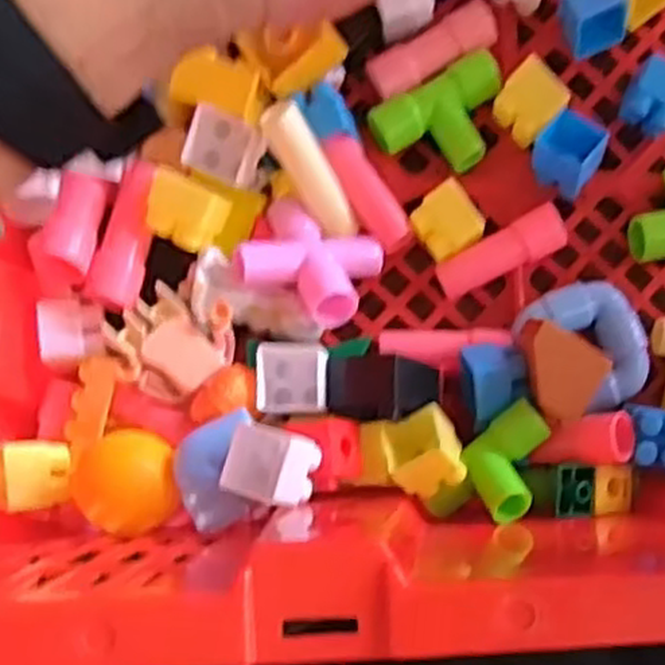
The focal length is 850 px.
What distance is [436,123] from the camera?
15.08 inches

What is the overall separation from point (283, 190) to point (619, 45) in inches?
6.33

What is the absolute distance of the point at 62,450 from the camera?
13.43 inches

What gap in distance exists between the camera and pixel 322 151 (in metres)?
0.368

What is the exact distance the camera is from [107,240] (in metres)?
0.362

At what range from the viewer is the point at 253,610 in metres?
0.205

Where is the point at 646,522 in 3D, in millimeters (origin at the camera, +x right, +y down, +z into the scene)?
(126, 76, 322)

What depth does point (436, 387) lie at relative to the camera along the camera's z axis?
1.116ft

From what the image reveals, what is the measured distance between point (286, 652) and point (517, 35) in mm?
297

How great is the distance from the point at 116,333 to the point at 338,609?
0.179 meters

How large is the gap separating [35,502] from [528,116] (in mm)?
245

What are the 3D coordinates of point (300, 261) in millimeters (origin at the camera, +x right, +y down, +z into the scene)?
(-10, -25, 354)

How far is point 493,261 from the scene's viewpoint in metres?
0.365

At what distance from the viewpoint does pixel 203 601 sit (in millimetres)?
208

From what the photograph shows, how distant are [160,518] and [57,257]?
0.106 metres

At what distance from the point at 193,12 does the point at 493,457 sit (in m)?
0.181

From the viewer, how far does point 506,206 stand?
0.379 meters

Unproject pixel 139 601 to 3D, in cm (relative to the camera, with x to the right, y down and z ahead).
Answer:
(-4.6, 6.5, 20.9)
